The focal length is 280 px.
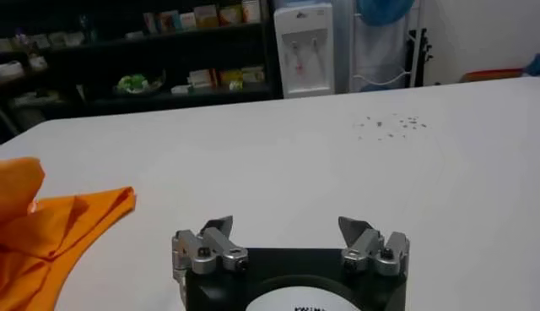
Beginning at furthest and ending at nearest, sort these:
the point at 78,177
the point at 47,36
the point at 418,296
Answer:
the point at 47,36, the point at 78,177, the point at 418,296

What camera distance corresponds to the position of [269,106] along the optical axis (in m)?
0.629

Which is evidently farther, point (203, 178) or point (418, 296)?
point (203, 178)

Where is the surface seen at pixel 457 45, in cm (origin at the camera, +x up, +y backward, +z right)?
(69.1, -169.2, 112.8)

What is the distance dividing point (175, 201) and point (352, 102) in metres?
0.400

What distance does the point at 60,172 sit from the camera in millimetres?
514

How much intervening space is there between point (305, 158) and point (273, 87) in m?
1.399

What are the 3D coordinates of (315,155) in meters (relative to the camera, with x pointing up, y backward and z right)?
(0.006, -0.441, 0.066)

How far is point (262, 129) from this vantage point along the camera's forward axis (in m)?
0.538

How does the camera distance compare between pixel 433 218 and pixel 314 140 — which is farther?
pixel 314 140

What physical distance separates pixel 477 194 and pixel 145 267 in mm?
387

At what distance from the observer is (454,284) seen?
0.242 metres

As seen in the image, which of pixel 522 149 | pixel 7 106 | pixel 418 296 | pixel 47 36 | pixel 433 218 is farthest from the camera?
pixel 7 106

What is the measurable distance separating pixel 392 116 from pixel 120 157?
51.6cm

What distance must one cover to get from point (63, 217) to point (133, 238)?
0.110 m

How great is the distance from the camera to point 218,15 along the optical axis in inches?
66.99

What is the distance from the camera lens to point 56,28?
79.02 inches

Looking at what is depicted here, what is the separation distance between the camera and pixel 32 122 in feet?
7.928

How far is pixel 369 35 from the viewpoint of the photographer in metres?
1.724

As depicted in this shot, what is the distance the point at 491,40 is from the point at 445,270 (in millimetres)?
1980

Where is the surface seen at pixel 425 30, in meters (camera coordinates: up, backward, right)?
(0.738, -1.593, 0.877)

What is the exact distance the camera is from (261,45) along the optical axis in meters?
1.852

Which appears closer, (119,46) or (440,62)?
(440,62)
